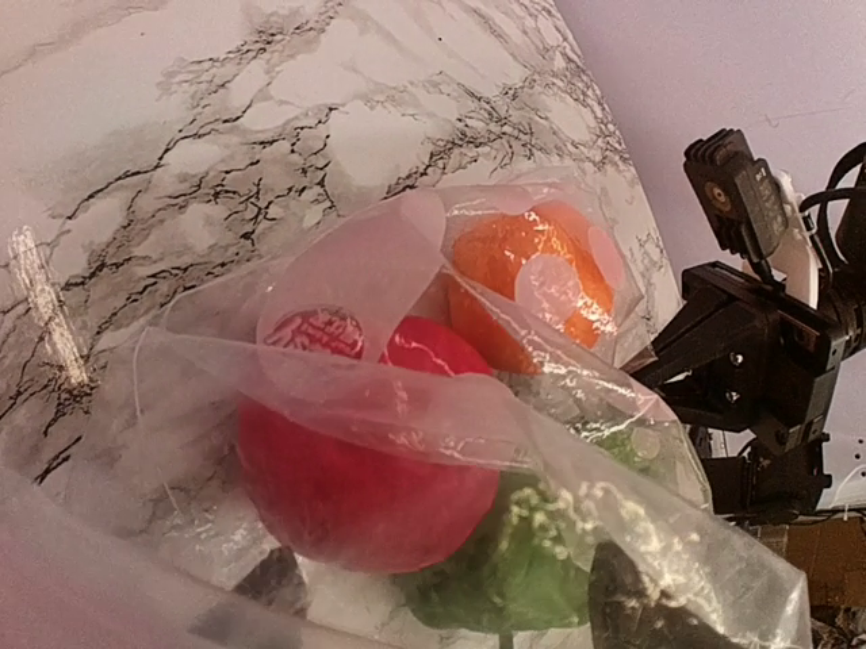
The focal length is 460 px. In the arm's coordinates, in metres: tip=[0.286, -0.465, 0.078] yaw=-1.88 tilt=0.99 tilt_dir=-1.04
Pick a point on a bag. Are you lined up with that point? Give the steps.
Bag: at (307, 413)
Where the gripper would land if it went straight down: (414, 563)
Offset right in the image ≈ -0.024 m
Offset up in the image ≈ 0.036 m
Image right, in the arm's axes = (cos(yaw), sin(yaw)) = (cos(-1.88), sin(-1.88)) = (-0.304, -0.953)
Image up, in the arm's axes = (-sin(yaw), cos(yaw)) = (0.953, -0.304)
Move = offset right × image right + offset up × image up = -0.024 × (-0.304, -0.953) + 0.036 × (0.953, -0.304) = (0.042, 0.012) m
Goal = tip + move = (0.286, -0.465) + (0.042, 0.012) = (0.328, -0.453) m
Distance to move = √(0.042² + 0.012²) = 0.044 m
Lined up (within 0.02 m)? 0.044 ≥ 0.02, so no
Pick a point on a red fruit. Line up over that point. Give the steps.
Red fruit: at (349, 506)
Where the gripper would land if it went straight down: (414, 563)
Offset right in the image ≈ -0.015 m
Offset up in the image ≈ 0.015 m
Image right, in the arm's axes = (cos(yaw), sin(yaw)) = (cos(-1.88), sin(-1.88)) = (-0.304, -0.953)
Image up, in the arm's axes = (-sin(yaw), cos(yaw)) = (0.953, -0.304)
Move = offset right × image right + offset up × image up = -0.015 × (-0.304, -0.953) + 0.015 × (0.953, -0.304) = (0.019, 0.010) m
Goal = tip + move = (0.286, -0.465) + (0.019, 0.010) = (0.305, -0.455) m
Distance to move = √(0.019² + 0.010²) = 0.021 m
Lined up before moving (within 0.02 m)? 0.021 ≥ 0.02, so no
